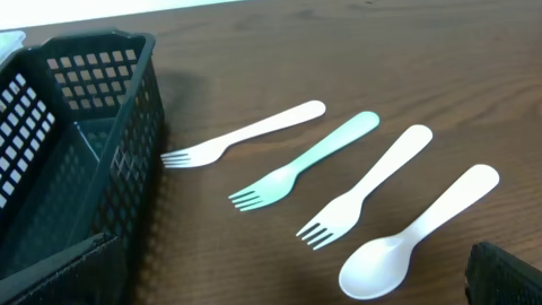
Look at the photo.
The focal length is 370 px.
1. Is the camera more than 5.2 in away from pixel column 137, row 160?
Yes
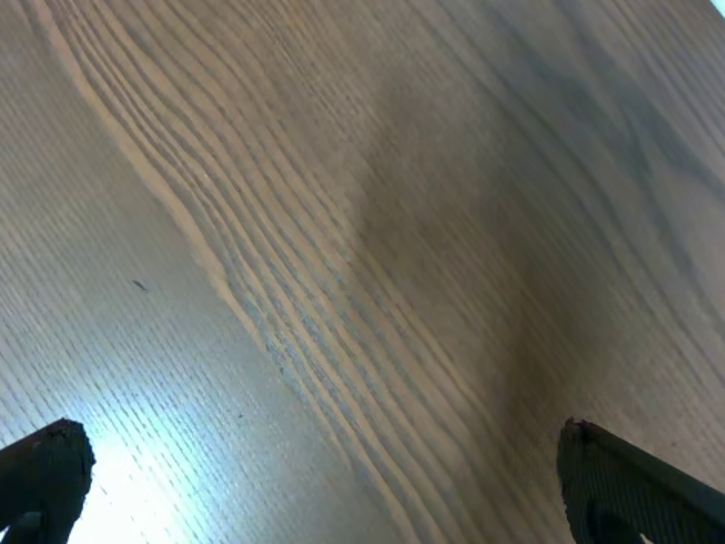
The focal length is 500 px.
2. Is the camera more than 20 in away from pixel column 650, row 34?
No
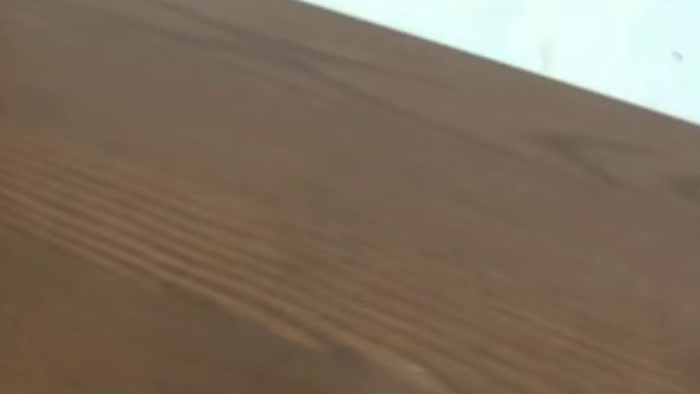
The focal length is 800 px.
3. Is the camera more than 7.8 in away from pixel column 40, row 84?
Yes
